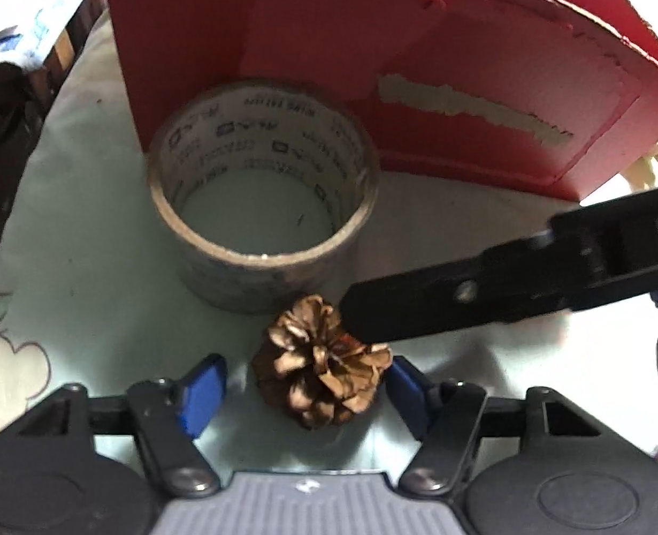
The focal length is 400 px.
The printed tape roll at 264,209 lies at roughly 19.2 cm from the camera.
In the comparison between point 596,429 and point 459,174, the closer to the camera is point 596,429.
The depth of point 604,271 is 6.1 cm.
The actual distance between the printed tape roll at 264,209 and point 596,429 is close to 16.7 cm.
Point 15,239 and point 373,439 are 20.1 cm apart.
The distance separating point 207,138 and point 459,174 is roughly 14.2 cm.
